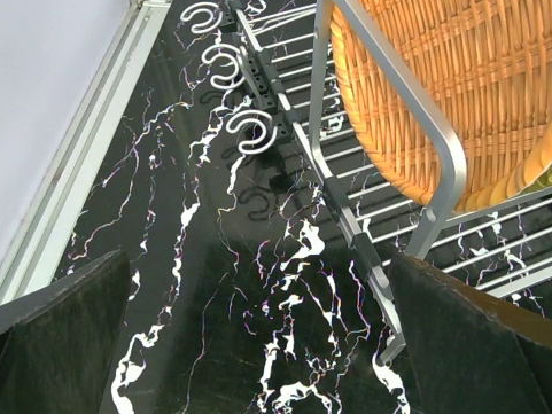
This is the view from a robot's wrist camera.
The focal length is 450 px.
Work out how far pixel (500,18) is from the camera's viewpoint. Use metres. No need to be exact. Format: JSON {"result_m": 0.18}
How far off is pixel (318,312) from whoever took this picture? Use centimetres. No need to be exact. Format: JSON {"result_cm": 40}
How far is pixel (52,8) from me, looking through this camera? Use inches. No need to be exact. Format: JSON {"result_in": 20}
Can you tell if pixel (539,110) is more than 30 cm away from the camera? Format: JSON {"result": false}
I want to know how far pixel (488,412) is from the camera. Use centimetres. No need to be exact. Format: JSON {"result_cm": 9}
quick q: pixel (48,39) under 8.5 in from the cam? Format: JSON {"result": false}
